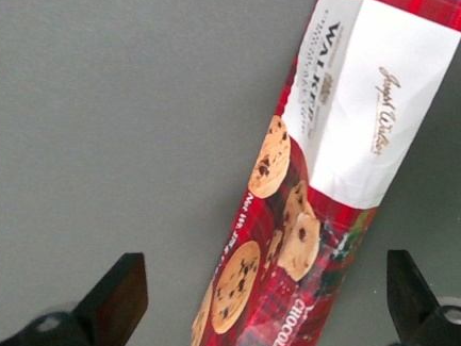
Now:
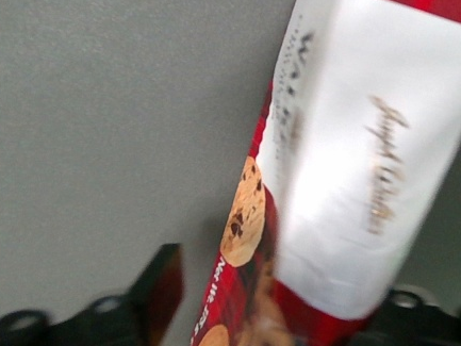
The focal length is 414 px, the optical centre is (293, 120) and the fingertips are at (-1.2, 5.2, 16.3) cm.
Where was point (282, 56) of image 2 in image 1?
[309, 40]
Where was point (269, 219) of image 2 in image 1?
[294, 159]
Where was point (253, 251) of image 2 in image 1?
[279, 185]
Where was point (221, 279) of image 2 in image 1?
[250, 209]
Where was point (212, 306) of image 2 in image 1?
[241, 230]
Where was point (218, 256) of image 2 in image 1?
[246, 192]
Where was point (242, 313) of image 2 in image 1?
[271, 227]
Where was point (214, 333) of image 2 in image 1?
[244, 248]
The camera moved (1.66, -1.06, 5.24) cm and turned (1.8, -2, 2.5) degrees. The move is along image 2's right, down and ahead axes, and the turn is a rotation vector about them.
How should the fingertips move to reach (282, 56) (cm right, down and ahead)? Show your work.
In image 1: (309, 40)
Lens distortion: small
Without the rotation = (309, 40) rotated by (-1.8, 2, -2.5) degrees = (320, 52)
Parallax in x = 320 − 282 = 38 px
Pixels from centre = 320 − 293 = 27 px
Depth = (focal length × move right − pixels from centre × move ahead) / parallax = (414 × 1.66 − 27 × 5.24) / 38 = (687.24 − 141.48) / 38 = 545.76 / 38 = 14.4 cm
Right of the camera = (x − centre x) × depth / focal length = (282 − 293) × 14.4 / 414 = -0.4 cm
Down from the camera = (y − centre y) × depth / focal length = (56 − 120) × 14.4 / 414 = -2.2 cm
Offset = (right, down, depth) − fingertips = (-0.4, -2.2, 14.4) − (-1.2, 5.2, 16.3) = (0.8, -7.4, -1.9) cm
Between the fingers? no
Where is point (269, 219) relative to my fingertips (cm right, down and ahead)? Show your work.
In image 1: (294, 159)
Lens distortion: small
Without the rotation = (294, 159) rotated by (-1.8, 2, -2.5) degrees = (310, 172)
Parallax in y = 172 − 219 = -47 px
Pixels from centre = 172 − 120 = 52 px
Depth = (focal length × move down − pixels from centre × move ahead) / parallax = (414 × (-1.06) − 52 × 5.24) / (-47) = (-438.84 − 272.48) / (-47) = -711.32 / (-47) = 15.1 cm
Right of the camera = (x − centre x) × depth / focal length = (269 − 293) × 15.1 / 414 = -0.9 cm
Down from the camera = (y − centre y) × depth / focal length = (219 − 120) × 15.1 / 414 = 3.6 cm
Offset = (right, down, depth) − fingertips = (-0.9, 3.6, 15.1) − (-1.2, 5.2, 16.3) = (0.3, -1.6, -1.2) cm
Between the fingers? maybe
